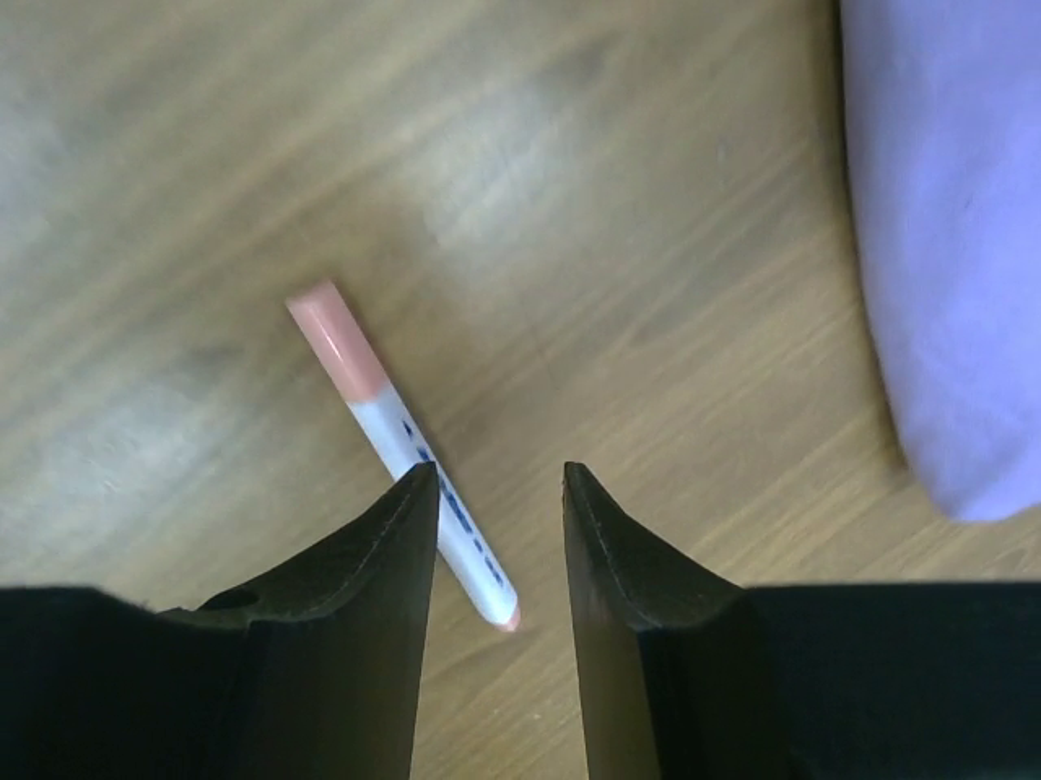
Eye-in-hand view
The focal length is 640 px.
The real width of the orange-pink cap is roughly 13 millimeters.
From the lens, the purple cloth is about 176 millimeters away.
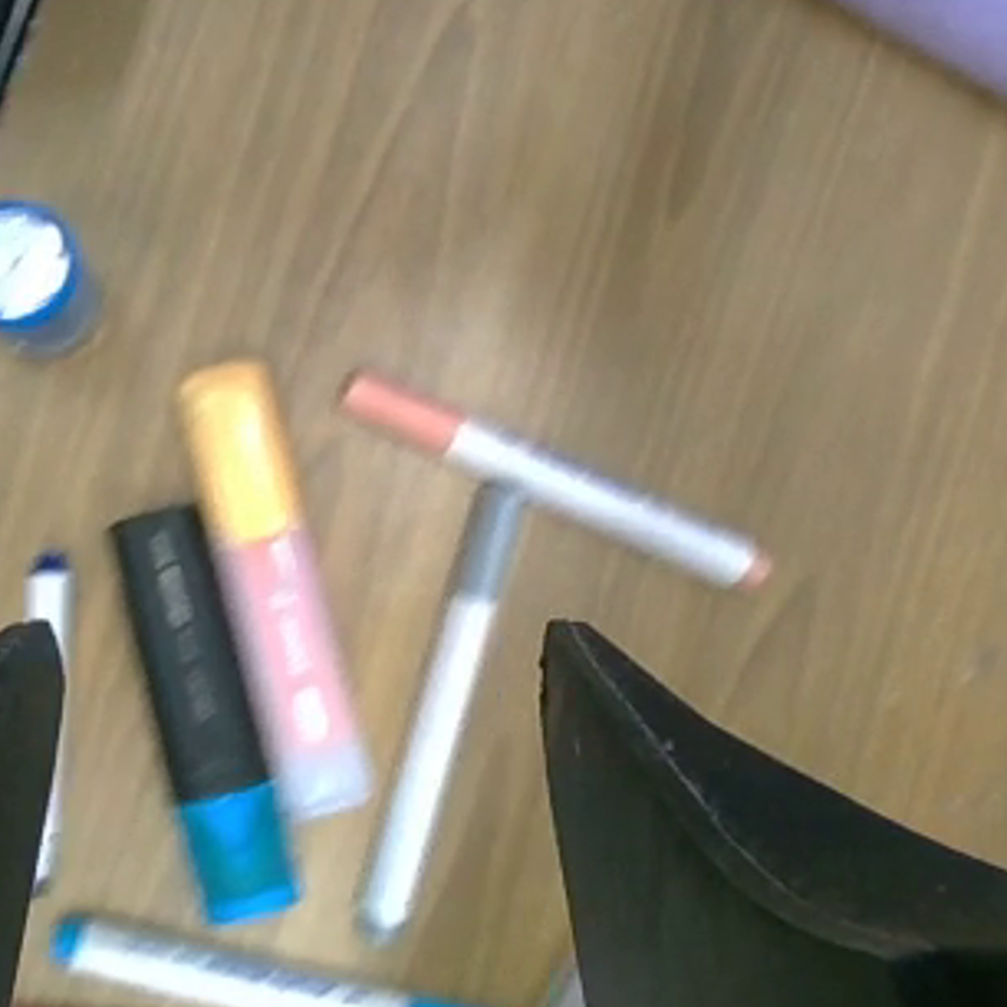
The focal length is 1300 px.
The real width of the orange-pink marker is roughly 24 millimeters.
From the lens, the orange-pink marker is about 326 millimeters away.
